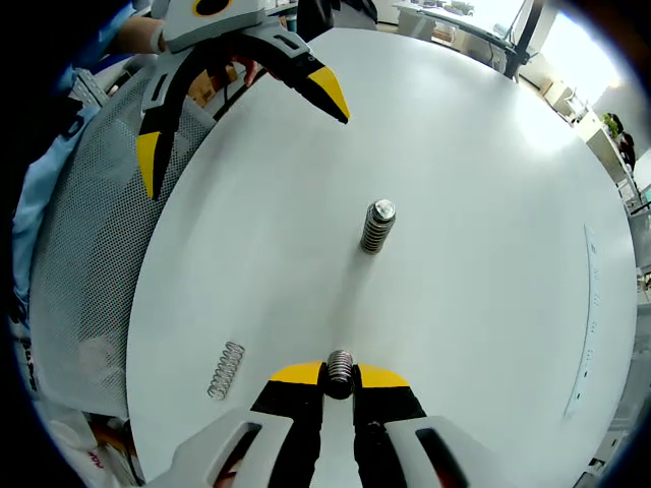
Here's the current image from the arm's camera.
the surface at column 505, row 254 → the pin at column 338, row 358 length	17 cm
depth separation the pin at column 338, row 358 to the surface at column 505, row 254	4 cm
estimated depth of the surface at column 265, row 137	20 cm
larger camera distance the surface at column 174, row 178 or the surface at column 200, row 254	The surface at column 174, row 178
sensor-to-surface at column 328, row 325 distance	15 cm
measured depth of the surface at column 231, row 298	16 cm
